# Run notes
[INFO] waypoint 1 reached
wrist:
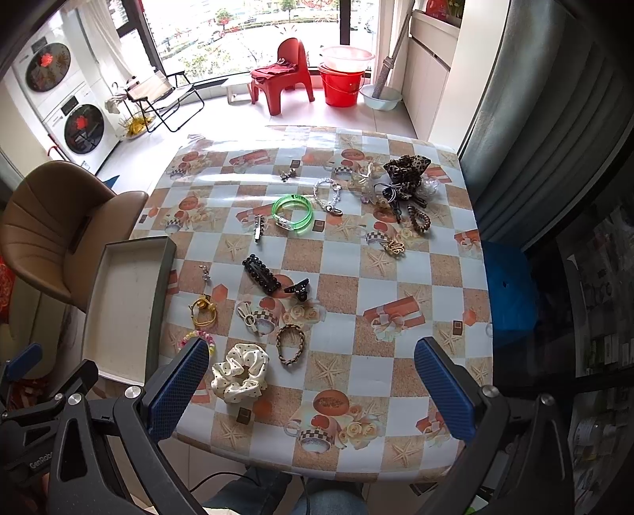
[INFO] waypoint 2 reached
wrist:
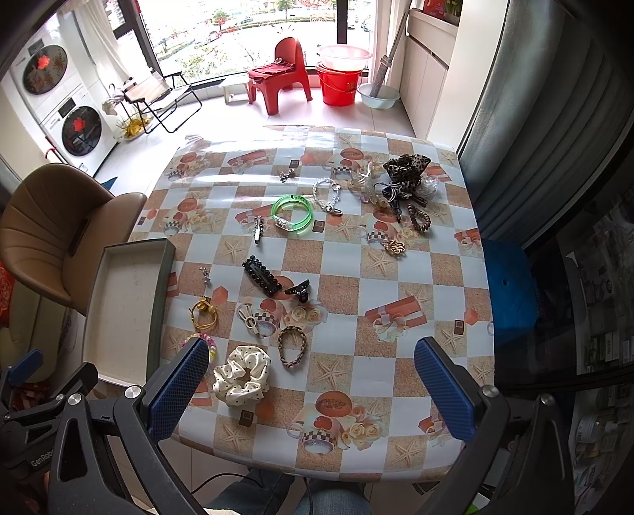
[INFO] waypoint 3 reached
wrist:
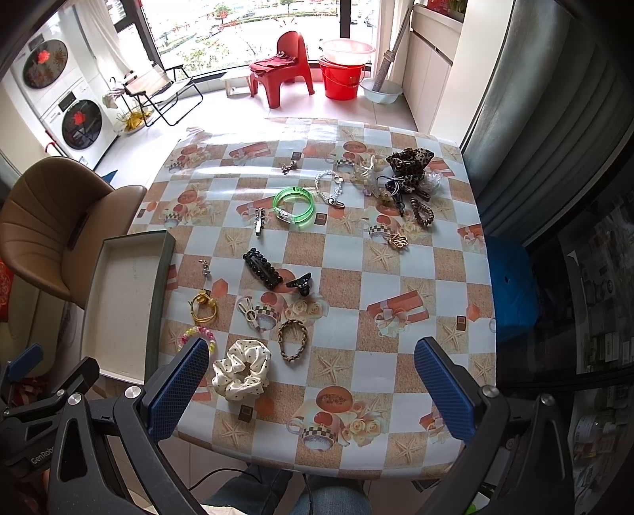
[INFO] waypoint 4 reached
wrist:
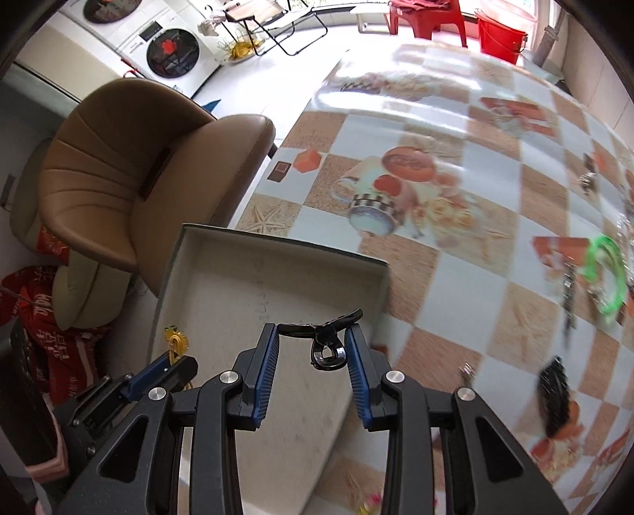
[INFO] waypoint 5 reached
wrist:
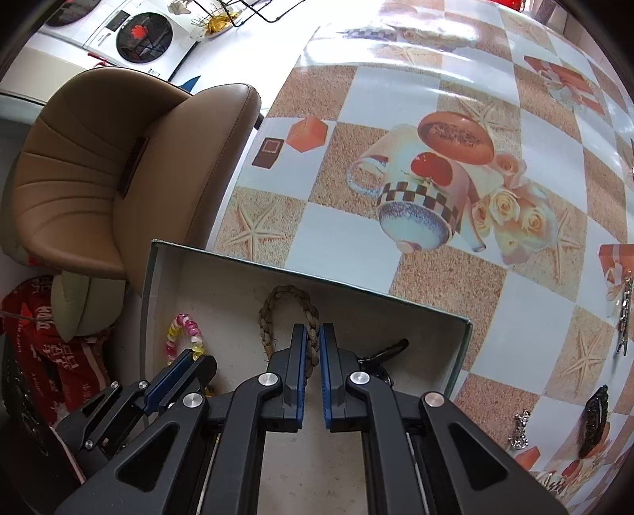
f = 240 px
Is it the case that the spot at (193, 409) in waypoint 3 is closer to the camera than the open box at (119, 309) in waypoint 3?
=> yes
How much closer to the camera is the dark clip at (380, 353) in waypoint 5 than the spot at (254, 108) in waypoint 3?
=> 1397 millimetres
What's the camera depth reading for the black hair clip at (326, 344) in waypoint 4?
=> 112 millimetres
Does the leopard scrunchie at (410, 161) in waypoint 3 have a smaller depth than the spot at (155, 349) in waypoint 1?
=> no
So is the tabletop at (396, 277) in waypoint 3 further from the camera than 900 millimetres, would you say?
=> no
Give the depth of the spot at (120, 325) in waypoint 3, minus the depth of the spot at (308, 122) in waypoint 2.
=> -1099 millimetres
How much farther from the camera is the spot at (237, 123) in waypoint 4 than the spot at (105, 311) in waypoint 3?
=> 112 millimetres
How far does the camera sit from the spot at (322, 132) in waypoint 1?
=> 550 millimetres
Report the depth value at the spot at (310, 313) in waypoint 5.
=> 140 millimetres
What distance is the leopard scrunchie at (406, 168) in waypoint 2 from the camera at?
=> 442 millimetres
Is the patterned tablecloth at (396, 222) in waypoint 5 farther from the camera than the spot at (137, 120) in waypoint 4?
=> no
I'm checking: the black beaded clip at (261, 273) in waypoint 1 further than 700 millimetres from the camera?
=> no
